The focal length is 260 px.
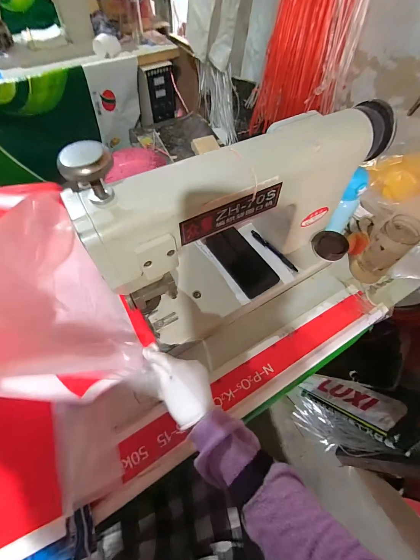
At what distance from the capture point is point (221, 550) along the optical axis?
39.4 centimetres

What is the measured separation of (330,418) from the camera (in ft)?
3.35

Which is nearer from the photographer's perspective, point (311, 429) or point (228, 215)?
point (228, 215)

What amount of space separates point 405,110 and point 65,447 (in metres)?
1.10

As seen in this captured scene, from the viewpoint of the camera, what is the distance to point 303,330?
20.51 inches

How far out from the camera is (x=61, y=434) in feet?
1.31

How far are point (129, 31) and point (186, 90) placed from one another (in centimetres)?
43.7

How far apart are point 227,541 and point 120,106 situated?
66.35 inches

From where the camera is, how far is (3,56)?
1110 mm

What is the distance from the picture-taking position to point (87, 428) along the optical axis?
41.8cm

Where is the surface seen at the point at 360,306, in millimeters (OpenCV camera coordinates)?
(318, 55, 546)

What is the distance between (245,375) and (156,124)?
57.22 inches

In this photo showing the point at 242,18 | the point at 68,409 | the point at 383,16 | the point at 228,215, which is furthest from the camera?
the point at 242,18

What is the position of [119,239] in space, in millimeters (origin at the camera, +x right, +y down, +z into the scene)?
(-104, -47, 296)

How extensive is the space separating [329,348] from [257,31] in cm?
122.2

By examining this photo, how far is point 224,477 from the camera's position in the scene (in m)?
0.33

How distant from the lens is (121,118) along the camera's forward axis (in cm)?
140.1

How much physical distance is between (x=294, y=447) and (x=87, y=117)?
1743mm

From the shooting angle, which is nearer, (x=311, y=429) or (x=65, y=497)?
(x=65, y=497)

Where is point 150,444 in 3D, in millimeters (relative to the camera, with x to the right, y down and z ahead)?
(-97, 268, 421)

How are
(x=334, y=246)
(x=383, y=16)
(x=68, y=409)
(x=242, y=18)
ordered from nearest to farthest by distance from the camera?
(x=68, y=409) < (x=334, y=246) < (x=383, y=16) < (x=242, y=18)

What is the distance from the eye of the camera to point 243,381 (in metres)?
0.47

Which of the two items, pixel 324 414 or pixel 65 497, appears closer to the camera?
pixel 65 497
